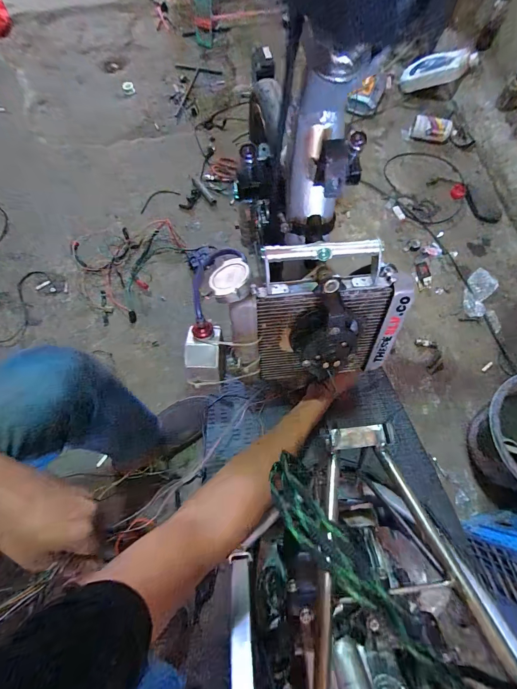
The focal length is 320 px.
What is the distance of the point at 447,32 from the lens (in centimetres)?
118.7

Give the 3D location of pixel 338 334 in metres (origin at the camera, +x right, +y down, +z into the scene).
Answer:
(0.098, -0.012, 0.396)

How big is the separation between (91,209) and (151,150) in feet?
1.043

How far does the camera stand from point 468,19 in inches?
46.60

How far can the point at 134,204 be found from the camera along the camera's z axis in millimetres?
1120

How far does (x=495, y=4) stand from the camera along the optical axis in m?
1.033

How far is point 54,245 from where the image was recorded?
1.044 metres

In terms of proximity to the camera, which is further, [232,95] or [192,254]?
[232,95]

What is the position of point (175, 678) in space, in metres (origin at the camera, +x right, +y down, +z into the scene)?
(-0.114, 0.457, 0.442)

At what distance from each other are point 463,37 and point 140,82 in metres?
1.251

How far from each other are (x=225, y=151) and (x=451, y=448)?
3.866 feet

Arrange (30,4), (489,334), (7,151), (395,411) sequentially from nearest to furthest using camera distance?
1. (395,411)
2. (489,334)
3. (7,151)
4. (30,4)

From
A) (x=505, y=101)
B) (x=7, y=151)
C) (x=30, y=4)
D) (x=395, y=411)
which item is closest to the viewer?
(x=395, y=411)

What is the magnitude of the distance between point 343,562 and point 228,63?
1699 millimetres

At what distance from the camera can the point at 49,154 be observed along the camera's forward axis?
46.41 inches

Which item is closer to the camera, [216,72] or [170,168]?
[170,168]

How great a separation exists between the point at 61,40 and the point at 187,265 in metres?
1.440

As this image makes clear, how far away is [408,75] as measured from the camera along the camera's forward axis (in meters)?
1.193

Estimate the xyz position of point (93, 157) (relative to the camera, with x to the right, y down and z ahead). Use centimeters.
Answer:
(-61.3, -69.3, 119.6)

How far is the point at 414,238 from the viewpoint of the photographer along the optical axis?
103.1cm

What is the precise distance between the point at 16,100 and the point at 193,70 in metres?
0.698

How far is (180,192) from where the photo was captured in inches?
43.68

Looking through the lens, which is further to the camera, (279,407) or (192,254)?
(192,254)
